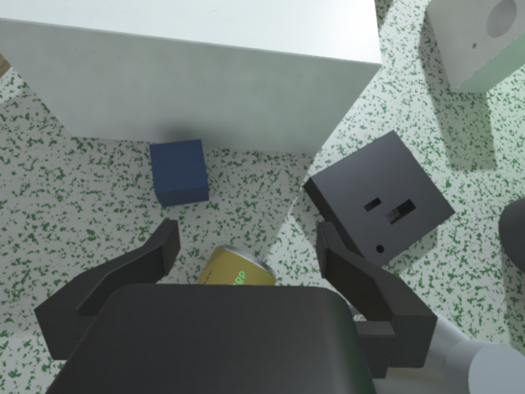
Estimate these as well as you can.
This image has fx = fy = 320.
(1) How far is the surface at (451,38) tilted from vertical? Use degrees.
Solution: 0°.
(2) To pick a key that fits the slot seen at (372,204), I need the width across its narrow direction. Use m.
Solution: 0.006 m.
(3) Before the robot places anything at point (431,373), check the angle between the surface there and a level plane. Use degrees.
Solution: 66°.
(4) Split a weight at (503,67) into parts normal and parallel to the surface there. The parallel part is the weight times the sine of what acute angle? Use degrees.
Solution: 90°.
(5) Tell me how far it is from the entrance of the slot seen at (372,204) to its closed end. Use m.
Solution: 0.012 m.
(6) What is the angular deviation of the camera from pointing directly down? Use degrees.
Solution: 19°.
